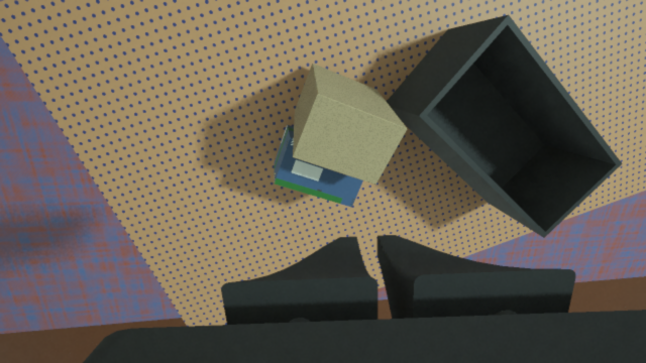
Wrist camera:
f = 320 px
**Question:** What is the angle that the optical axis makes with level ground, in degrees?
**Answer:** 69

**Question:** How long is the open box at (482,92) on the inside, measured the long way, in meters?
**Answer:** 0.17

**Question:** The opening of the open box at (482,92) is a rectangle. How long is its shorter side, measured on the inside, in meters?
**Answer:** 0.08

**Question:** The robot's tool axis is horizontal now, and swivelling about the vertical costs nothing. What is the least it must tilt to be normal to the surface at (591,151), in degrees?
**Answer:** 0

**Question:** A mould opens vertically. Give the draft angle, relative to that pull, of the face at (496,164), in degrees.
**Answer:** 90

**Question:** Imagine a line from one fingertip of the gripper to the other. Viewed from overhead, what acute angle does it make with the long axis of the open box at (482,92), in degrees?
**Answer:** 43

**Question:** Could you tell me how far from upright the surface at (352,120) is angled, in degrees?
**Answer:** 78

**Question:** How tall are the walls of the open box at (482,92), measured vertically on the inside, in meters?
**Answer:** 0.08

